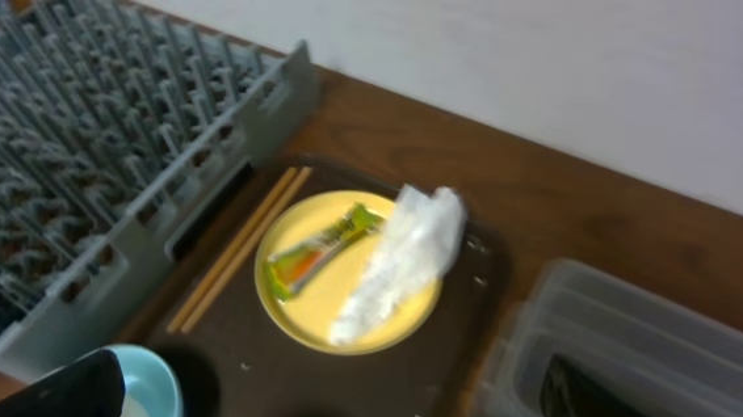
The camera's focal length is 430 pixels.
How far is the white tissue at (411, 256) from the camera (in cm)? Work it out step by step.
Actual size ≈ 16.0 cm
Opposite edges: (375, 327), (446, 189)
Size in pixels = √((446 − 375)² + (327 − 189)²) = 155 px
Depth = focal length × actual size / size in pixels = 430 × 16.0 / 155 = 44.4 cm
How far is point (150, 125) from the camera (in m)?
0.58
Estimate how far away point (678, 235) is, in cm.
45.5
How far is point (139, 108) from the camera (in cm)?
59.9
